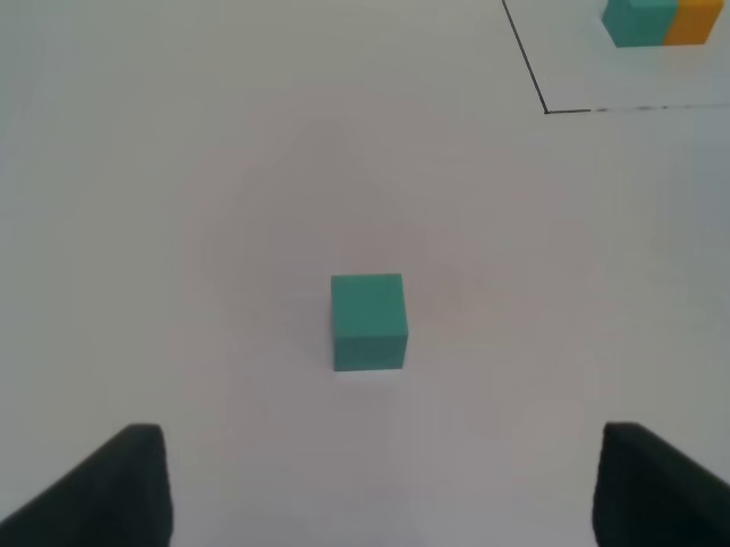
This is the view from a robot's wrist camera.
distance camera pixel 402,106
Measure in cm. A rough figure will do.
48
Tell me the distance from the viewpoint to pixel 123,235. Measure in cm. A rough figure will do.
41
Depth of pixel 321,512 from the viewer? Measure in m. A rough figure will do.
0.32
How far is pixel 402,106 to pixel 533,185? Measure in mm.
108
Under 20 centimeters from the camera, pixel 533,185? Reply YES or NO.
NO.
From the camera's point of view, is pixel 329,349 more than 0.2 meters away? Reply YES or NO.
YES.
